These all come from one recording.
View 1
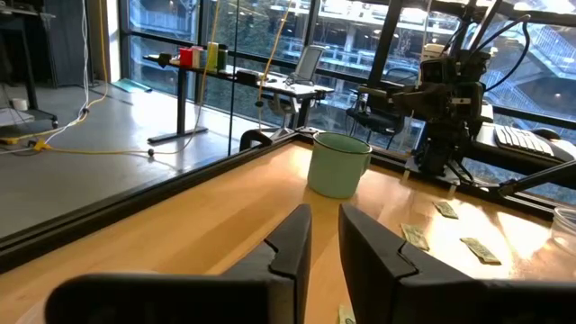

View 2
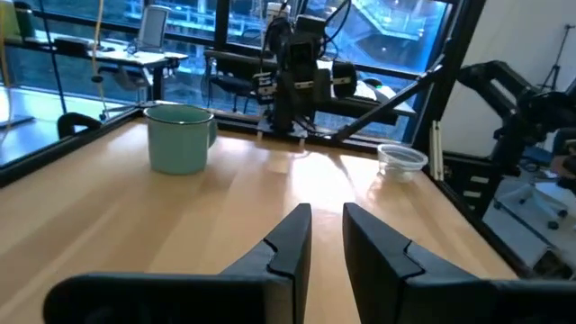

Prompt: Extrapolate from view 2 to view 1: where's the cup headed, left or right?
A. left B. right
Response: B

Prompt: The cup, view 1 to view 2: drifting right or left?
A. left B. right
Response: A

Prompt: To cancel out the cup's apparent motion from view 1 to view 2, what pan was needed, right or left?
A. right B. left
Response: B

